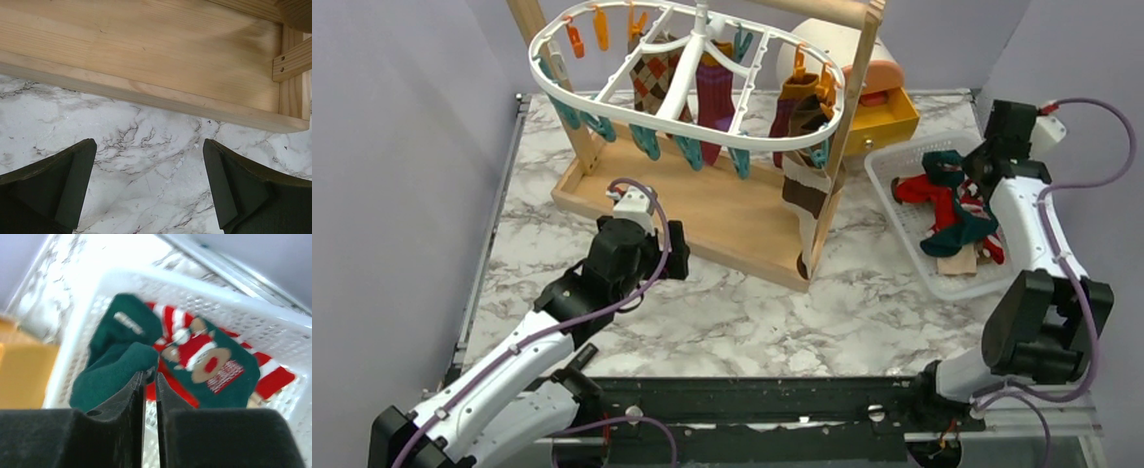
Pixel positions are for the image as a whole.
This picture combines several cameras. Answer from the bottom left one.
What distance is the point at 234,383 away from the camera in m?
0.206

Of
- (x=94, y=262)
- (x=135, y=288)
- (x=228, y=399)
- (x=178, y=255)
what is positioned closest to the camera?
(x=228, y=399)

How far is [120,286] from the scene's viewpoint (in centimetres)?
26.0

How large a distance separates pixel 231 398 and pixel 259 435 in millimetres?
186

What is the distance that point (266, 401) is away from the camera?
0.756 ft

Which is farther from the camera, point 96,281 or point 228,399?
point 96,281

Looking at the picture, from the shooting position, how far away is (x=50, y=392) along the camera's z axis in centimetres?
25.4

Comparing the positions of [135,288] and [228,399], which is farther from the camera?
[135,288]

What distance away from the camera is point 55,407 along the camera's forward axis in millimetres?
261

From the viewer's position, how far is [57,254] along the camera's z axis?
380 mm

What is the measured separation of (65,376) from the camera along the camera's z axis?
0.844 ft

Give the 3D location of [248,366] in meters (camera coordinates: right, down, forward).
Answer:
(0.101, 0.016, 0.209)

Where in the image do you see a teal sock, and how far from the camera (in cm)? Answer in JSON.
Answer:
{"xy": [110, 375], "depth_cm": 15.4}

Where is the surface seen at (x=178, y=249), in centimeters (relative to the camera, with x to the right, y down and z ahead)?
(3.4, -17.0, 31.5)

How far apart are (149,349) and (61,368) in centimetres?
14.9

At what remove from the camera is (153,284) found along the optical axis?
0.742ft

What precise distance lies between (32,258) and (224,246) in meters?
0.381

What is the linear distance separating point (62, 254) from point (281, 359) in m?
0.423
